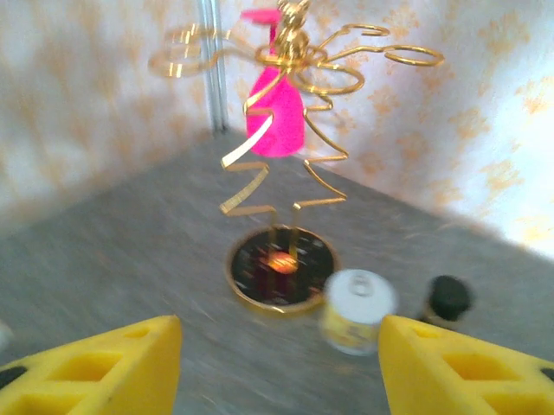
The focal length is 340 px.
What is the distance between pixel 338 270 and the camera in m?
0.463

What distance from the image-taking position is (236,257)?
47.8 cm

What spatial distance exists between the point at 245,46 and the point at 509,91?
0.487m

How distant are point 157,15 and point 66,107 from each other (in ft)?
0.839

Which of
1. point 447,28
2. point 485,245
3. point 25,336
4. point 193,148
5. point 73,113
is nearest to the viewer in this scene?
point 25,336

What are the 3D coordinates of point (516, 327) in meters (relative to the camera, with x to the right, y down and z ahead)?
(0.292, 0.152, 0.415)

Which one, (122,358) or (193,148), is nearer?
(122,358)

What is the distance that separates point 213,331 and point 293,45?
0.326m

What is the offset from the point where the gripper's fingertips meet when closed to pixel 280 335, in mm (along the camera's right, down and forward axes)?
(0, 121, 309)

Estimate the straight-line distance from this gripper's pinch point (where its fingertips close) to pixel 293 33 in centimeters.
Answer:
27.3

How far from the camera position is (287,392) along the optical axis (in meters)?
0.350

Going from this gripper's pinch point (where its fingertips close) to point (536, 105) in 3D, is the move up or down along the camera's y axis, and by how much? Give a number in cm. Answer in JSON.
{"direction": "up", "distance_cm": 16.8}

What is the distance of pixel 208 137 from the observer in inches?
35.66

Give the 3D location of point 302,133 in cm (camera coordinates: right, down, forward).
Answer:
(3.1, -10.0, 47.4)

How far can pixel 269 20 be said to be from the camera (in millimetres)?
367

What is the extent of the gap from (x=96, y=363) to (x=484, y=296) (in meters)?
0.501

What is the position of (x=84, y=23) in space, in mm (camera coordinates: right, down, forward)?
(-341, -315, 583)

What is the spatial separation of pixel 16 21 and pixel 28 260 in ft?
1.204

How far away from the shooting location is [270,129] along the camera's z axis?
43.9 cm

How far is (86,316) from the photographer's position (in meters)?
0.420

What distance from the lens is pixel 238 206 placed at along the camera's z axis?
0.603 meters

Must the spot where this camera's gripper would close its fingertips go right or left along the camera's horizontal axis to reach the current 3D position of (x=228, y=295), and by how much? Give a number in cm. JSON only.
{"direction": "left", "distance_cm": 6.9}

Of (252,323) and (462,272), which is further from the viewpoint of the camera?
(462,272)

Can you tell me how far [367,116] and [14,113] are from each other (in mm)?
609

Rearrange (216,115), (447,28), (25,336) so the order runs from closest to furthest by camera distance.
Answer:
(25,336)
(447,28)
(216,115)

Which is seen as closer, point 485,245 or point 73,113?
point 485,245

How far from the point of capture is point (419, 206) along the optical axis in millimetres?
617
